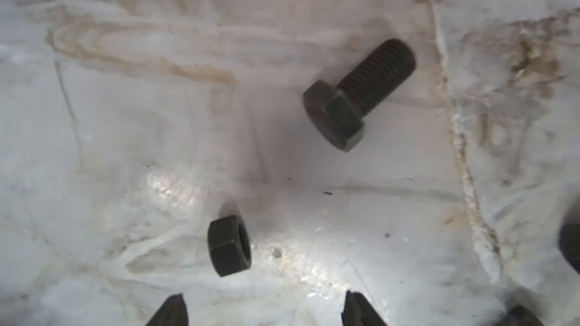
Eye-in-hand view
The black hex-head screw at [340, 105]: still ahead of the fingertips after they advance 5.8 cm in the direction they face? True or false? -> false
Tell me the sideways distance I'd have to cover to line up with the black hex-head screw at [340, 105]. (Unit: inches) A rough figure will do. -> It's 1 in right.
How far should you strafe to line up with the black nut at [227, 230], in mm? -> 15 mm left to line up with the black nut at [227, 230].
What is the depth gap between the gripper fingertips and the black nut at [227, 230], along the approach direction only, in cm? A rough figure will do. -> The black nut at [227, 230]: 3 cm.
